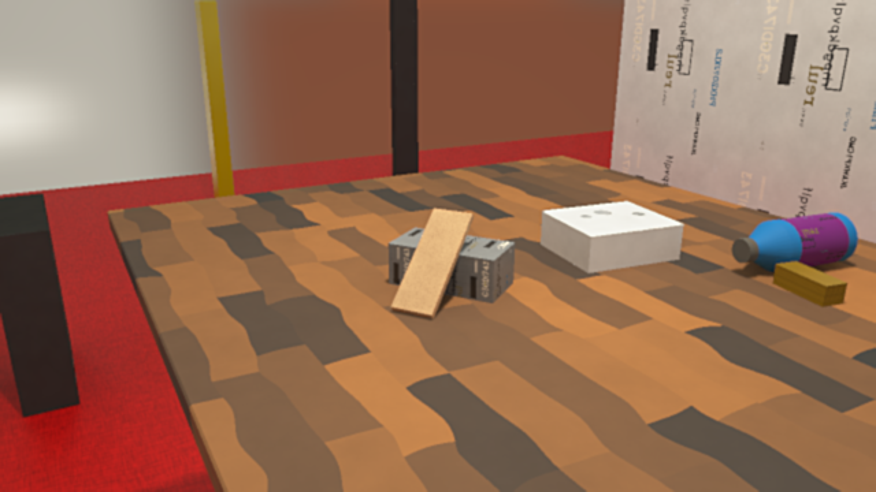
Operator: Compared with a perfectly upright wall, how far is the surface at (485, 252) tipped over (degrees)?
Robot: 89
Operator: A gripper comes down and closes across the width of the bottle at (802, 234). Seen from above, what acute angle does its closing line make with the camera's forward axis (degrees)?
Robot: 21
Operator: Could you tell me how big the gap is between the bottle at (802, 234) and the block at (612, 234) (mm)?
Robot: 64
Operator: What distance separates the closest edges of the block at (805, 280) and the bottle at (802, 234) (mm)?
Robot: 6
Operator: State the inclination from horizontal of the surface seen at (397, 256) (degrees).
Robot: 90
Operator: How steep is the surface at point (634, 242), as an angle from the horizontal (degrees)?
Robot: 90
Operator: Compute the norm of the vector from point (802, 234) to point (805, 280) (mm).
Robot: 82
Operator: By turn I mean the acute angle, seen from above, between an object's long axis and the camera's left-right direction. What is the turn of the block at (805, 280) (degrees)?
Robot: 71
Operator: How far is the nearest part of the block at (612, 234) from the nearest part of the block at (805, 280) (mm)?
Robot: 118
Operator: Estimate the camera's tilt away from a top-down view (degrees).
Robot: 71
